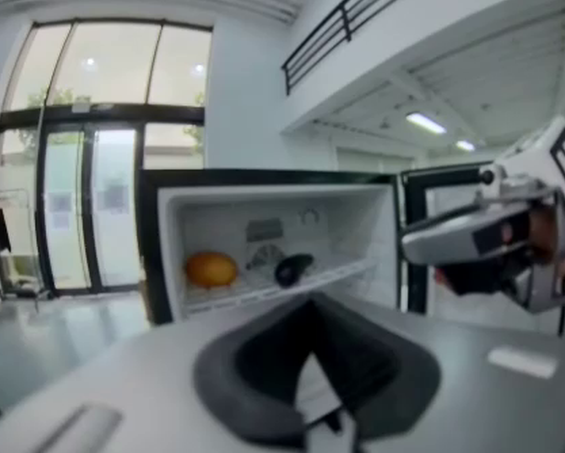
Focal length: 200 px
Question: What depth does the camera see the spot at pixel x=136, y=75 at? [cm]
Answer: approximately 226.7 cm

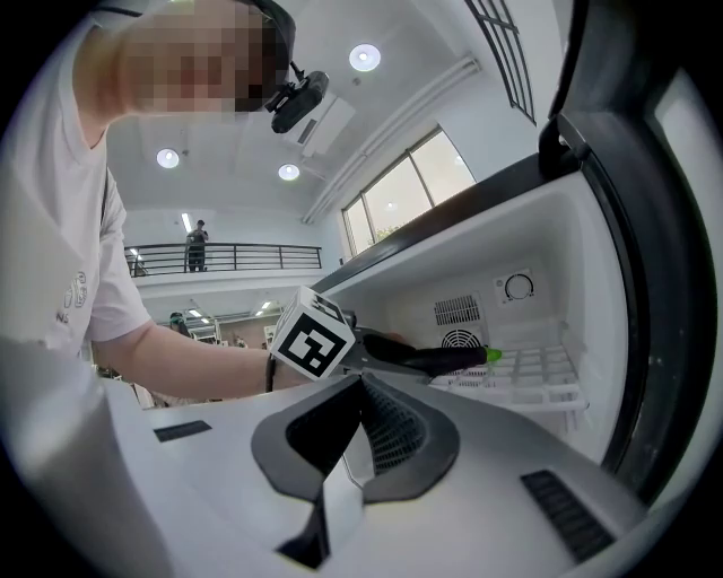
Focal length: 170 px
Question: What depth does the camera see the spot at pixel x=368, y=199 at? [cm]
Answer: approximately 409.0 cm

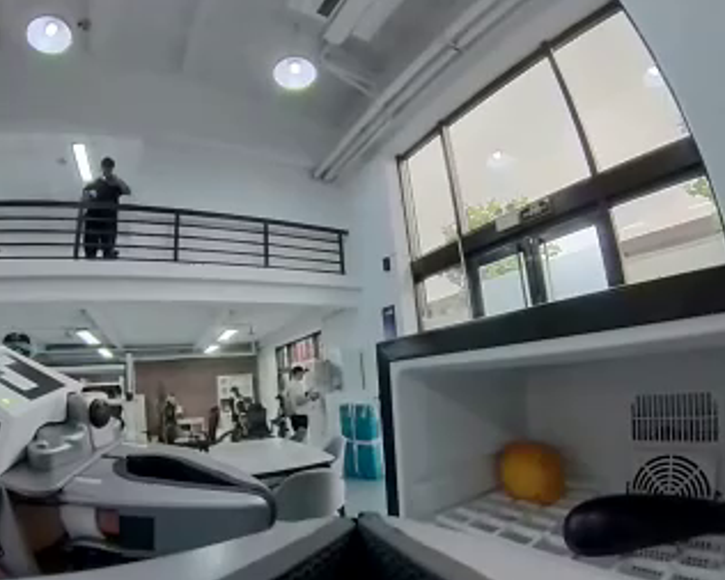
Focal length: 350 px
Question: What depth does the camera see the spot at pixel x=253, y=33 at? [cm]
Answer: approximately 361.7 cm

